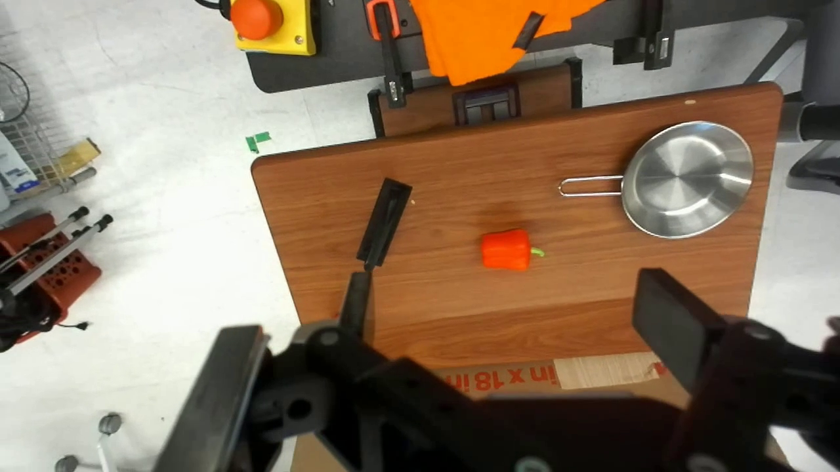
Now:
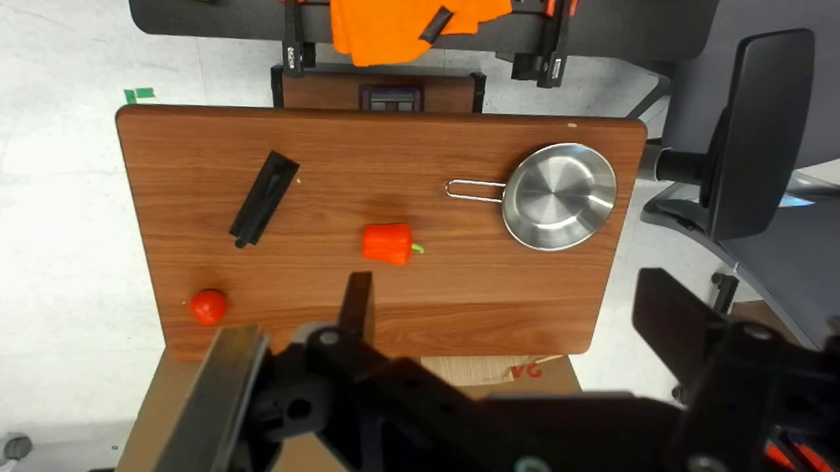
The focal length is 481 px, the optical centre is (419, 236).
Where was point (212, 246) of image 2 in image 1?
[344, 271]
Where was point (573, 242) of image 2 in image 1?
[709, 225]
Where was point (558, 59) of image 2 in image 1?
[664, 38]
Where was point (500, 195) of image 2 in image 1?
[618, 187]
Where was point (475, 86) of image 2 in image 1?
[571, 72]
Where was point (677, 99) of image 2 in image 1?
[816, 45]
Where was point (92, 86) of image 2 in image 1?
[221, 139]
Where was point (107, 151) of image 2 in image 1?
[240, 194]
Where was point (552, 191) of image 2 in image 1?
[677, 175]
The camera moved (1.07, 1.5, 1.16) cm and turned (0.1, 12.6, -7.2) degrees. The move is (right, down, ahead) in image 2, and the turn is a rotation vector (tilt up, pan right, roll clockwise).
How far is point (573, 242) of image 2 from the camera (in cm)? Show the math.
Match in image 1: (709, 225)
Lens distortion: small
Without the rotation = (709, 225) rotated by (-0.1, -12.6, 7.2) degrees = (579, 254)
Parallax in y = 254 - 242 = 12 px
Pixels from centre = 254 - 236 = 18 px
Depth = (focal length * move down - pixels from centre * move ahead) / parallax = (481 * 1.5 - 18 * 1.16) / 12 = (721.5 - 20.88) / 12 = 700.62 / 12 = 58.4 cm
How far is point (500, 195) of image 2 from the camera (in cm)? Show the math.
Match in image 1: (618, 187)
Lens distortion: small
Without the rotation = (618, 187) rotated by (-0.1, -12.6, 7.2) degrees = (507, 208)
Parallax in y = 208 - 195 = 13 px
Pixels from centre = 208 - 236 = -28 px
Depth = (focal length * move down - pixels from centre * move ahead) / parallax = (481 * 1.5 - (-28) * 1.16) / 13 = (721.5 - (-32.48)) / 13 = 753.98 / 13 = 58.0 cm
